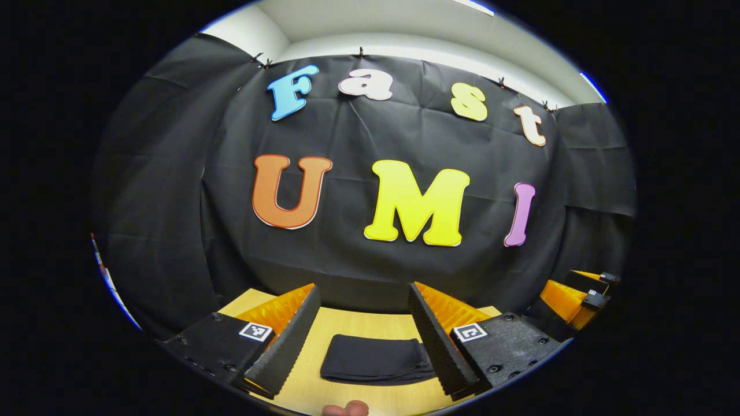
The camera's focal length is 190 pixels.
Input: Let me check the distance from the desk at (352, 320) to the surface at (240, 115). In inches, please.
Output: approximately 41.5 in
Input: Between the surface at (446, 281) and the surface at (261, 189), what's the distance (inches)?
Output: approximately 30.4 in
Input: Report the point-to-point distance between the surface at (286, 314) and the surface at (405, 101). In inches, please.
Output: approximately 29.7 in
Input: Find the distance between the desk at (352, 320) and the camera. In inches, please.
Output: approximately 21.3 in
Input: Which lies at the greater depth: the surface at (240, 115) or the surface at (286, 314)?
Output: the surface at (240, 115)
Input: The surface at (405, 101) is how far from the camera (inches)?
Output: approximately 22.6 in
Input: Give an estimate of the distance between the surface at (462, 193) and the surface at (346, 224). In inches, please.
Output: approximately 16.1 in
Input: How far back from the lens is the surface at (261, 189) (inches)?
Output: approximately 23.4 in
